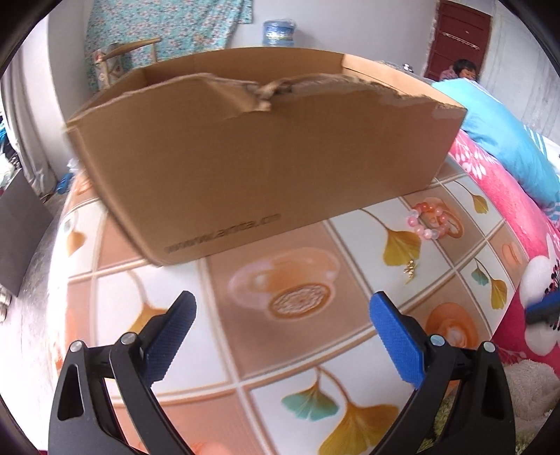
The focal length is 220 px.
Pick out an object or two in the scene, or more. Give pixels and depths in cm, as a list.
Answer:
- box (265, 154): 9.7 cm

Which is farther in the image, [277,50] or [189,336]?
[277,50]

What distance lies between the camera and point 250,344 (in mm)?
111

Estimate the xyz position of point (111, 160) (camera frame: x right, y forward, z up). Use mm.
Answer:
(-69, 64, 31)

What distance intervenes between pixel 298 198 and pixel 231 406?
0.430 ft

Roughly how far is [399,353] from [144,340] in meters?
0.11

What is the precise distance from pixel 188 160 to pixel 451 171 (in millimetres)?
350

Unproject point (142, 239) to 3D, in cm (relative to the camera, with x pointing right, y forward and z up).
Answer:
(-7.9, 10.5, -0.2)

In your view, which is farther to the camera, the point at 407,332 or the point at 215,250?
the point at 215,250

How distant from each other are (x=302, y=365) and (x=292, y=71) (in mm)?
339

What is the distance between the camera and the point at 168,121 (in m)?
0.07

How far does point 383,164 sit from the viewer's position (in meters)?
0.14

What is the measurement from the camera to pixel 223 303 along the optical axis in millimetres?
125

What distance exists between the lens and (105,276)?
124 mm

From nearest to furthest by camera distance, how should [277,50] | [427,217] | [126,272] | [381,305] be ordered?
[381,305], [126,272], [427,217], [277,50]

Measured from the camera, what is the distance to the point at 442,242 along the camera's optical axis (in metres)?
0.17

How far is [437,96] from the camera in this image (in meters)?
0.15

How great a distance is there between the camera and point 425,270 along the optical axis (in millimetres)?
146
